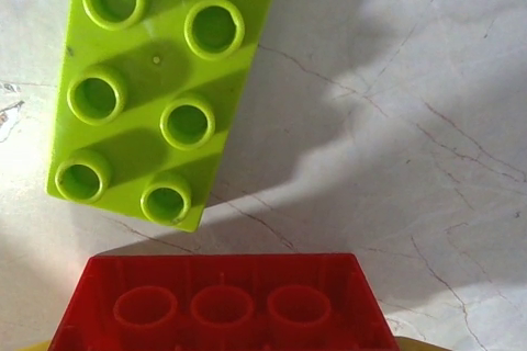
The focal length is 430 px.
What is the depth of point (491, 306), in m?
0.111
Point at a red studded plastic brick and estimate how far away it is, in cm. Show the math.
Position in the image: (264, 337)
Endpoints: (53, 341), (392, 338)
Span in the image = √((392 - 53)² + (341 - 338)²) = 339 px
Real span ≈ 6.3 cm
Distance from the camera = focal length · real span / span in the image = 430 · 6.3 / 339 = 8.0 cm
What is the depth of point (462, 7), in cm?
7.8
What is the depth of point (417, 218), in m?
0.099
